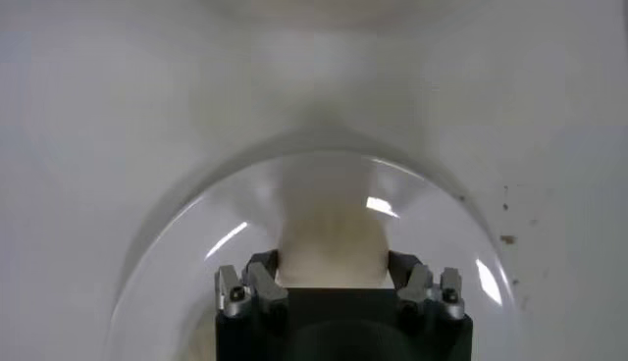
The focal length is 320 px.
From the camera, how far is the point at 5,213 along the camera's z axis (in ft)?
0.815

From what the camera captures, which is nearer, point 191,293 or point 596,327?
point 191,293

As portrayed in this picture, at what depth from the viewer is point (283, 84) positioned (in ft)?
0.922

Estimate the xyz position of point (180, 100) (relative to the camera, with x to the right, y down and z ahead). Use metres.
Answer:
(-0.116, -0.068, 0.269)

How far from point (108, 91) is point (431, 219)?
0.290 meters

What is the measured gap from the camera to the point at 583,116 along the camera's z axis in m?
0.320

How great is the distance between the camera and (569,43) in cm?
32.1

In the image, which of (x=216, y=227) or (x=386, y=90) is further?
(x=386, y=90)

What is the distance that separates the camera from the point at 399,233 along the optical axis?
27.4cm

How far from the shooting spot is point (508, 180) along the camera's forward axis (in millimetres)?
305

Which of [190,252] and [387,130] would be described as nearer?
[190,252]

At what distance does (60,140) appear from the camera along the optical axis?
25.6 centimetres

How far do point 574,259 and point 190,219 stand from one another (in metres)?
0.358

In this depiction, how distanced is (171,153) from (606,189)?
416 mm

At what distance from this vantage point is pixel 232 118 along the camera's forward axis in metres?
0.274

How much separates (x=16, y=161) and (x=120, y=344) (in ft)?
0.541

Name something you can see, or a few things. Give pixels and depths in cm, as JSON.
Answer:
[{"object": "bun", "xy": [331, 243], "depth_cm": 26.7}]

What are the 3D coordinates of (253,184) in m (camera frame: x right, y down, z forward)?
(-0.052, 0.002, 0.259)
